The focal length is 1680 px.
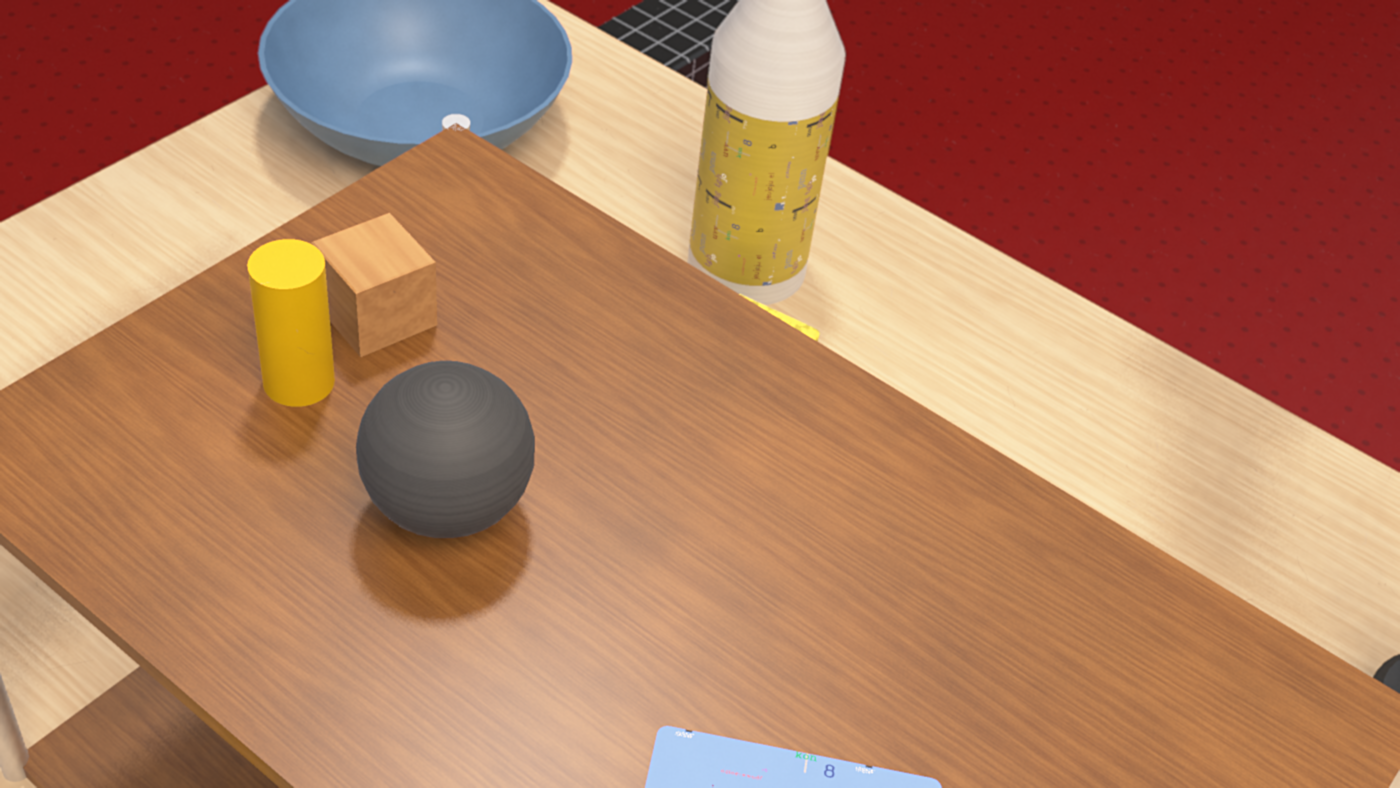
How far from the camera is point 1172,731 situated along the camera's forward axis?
1.714 ft

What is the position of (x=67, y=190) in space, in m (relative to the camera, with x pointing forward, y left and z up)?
(0.950, 0.357, 0.115)

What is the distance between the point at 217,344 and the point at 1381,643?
557mm

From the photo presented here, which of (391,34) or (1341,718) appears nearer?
(1341,718)

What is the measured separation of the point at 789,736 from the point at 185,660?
7.22 inches

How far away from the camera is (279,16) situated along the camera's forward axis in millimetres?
996

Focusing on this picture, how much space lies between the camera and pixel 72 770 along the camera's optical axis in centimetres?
68.7

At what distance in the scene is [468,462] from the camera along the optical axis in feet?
1.681

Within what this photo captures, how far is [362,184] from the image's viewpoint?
2.204 ft

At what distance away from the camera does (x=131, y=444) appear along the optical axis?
565 mm

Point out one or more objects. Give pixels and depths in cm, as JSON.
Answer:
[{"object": "bowl", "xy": [414, 69], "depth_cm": 105.2}, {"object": "block", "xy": [378, 284], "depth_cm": 58.6}]

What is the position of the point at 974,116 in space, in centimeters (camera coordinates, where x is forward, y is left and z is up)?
(255.5, -41.7, 42.1)

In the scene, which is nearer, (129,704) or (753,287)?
(129,704)

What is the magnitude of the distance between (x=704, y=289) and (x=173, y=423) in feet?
0.662

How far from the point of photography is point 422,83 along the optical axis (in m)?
1.046

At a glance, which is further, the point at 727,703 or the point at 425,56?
the point at 425,56

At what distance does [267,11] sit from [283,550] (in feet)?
7.212

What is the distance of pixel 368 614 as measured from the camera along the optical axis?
1.723 feet
